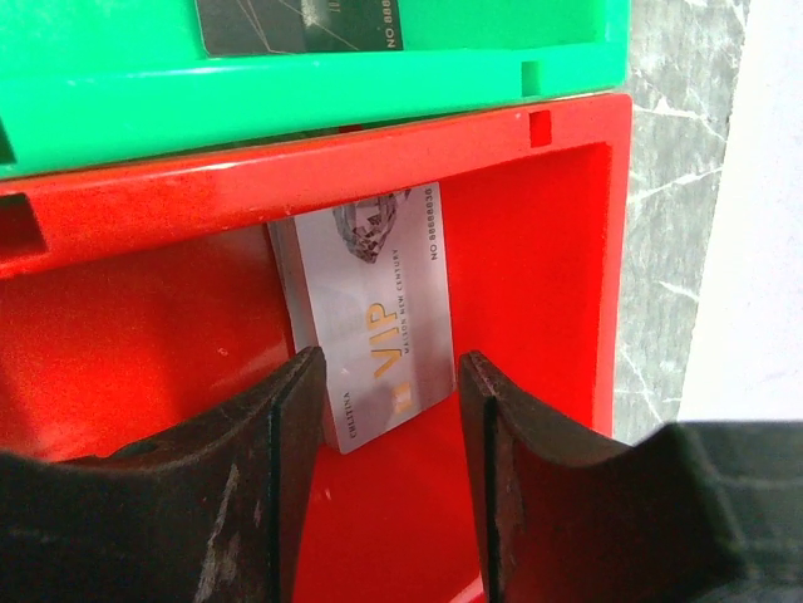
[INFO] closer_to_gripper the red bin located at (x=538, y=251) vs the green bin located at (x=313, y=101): the red bin
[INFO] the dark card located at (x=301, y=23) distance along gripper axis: 0.064 meters
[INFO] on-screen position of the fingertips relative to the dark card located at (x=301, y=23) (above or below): below
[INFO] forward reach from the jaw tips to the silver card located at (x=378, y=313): 0.018 meters
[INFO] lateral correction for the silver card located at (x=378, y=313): left: 0.008 meters
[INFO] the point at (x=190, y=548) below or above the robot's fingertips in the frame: below
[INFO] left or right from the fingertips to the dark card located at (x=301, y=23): left
